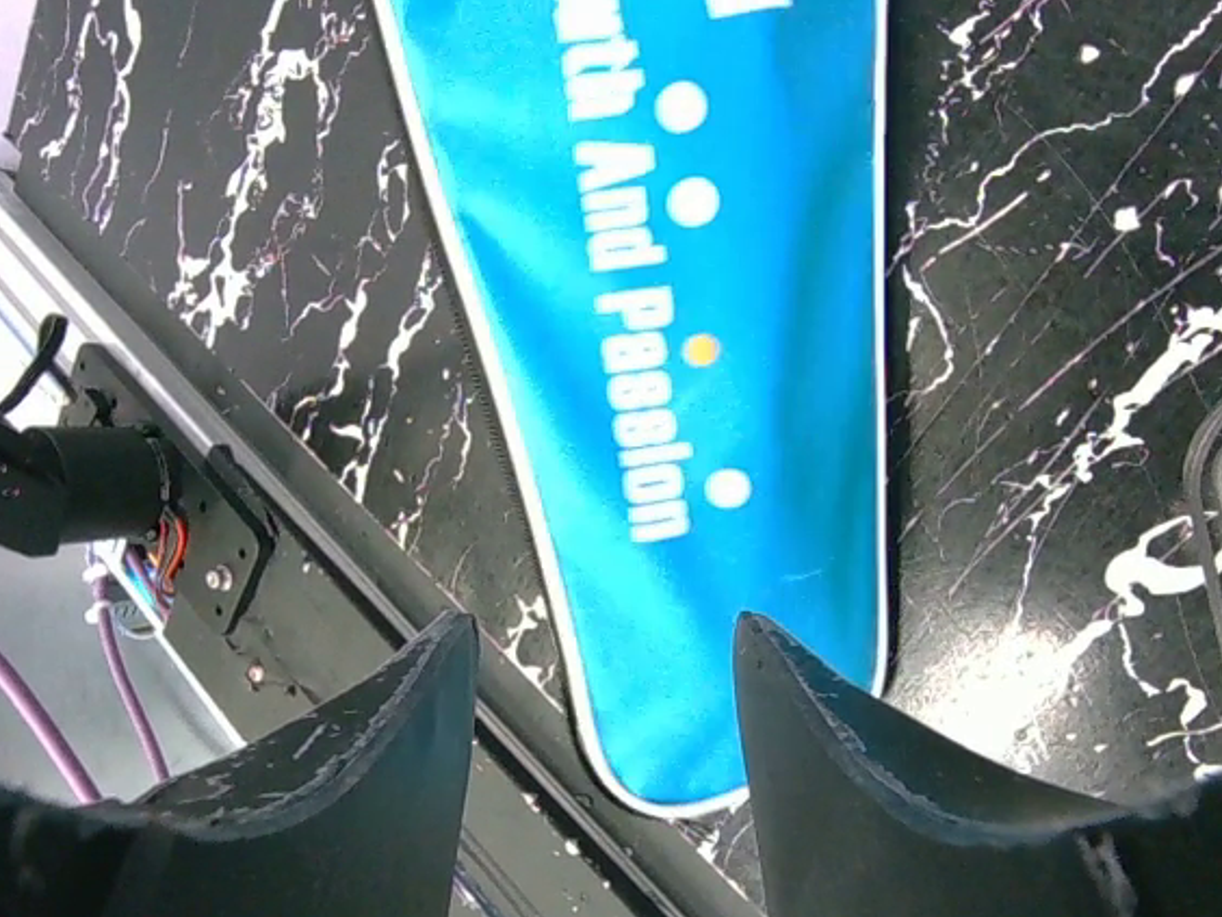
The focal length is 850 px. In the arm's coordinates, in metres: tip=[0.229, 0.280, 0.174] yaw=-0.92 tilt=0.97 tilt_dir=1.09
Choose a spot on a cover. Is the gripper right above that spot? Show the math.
Cover: at (677, 278)
Where the gripper would land: (845, 573)
Error right in the picture ≈ -0.033 m
Error up in the picture ≈ 0.085 m
Picture right, in the arm's axes = (cos(yaw), sin(yaw)) = (cos(-0.92), sin(-0.92)) = (0.606, -0.796)
Picture up, in the arm's axes = (-sin(yaw), cos(yaw)) = (0.796, 0.606)
Move = error right × picture right + error up × picture up = -0.033 × (0.606, -0.796) + 0.085 × (0.796, 0.606) = (0.048, 0.078) m
New position = tip + move = (0.229, 0.280) + (0.048, 0.078) = (0.277, 0.358) m
Distance to move = √(0.048² + 0.078²) = 0.092 m
Lined up (within 0.02 m)? 0.092 ≥ 0.02, so no
